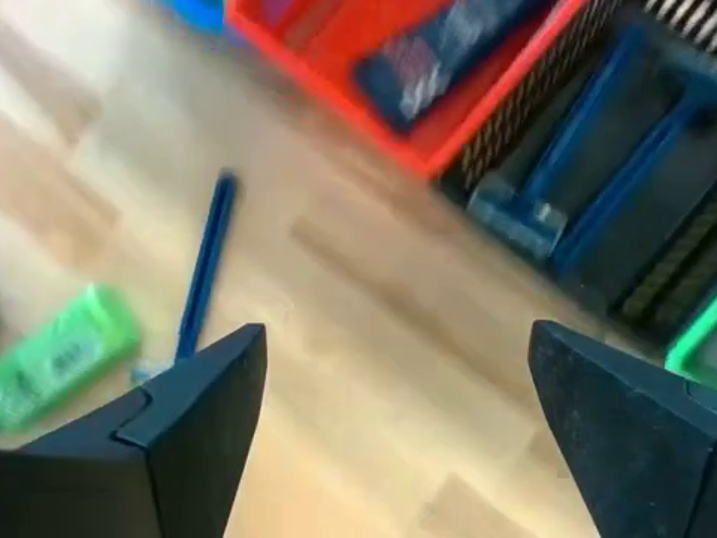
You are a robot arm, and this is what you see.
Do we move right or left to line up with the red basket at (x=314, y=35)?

Confirmed: left.

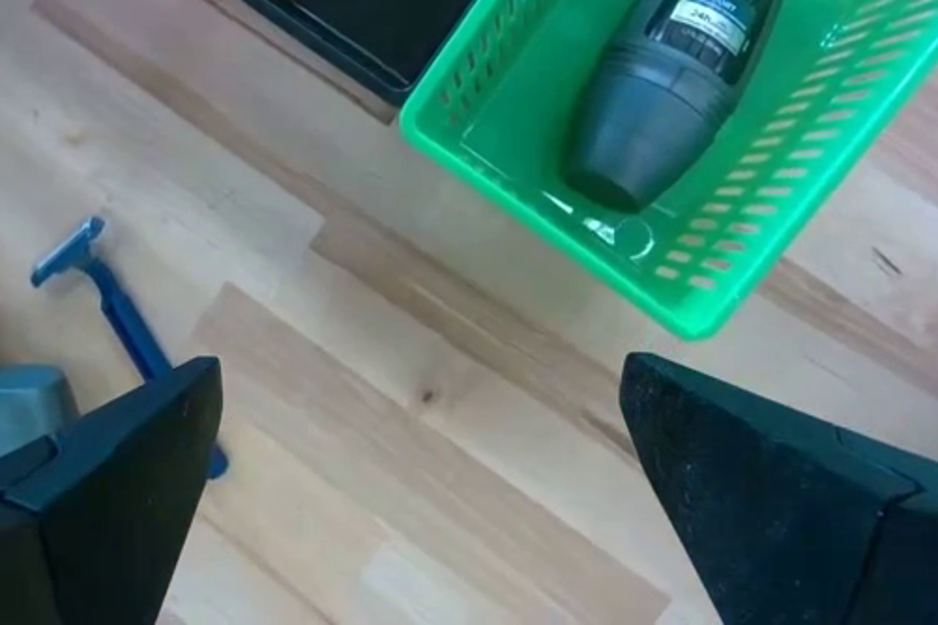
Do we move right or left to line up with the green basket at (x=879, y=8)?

Confirmed: right.

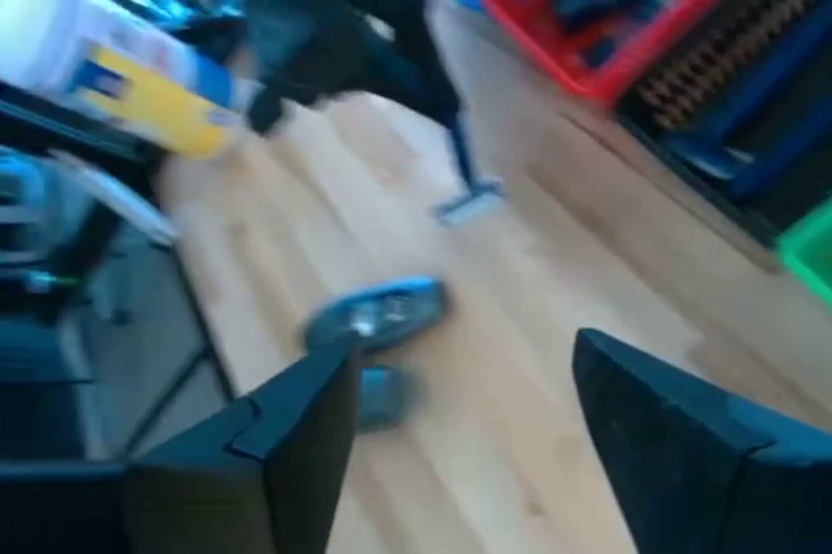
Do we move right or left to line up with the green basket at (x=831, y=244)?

Confirmed: right.

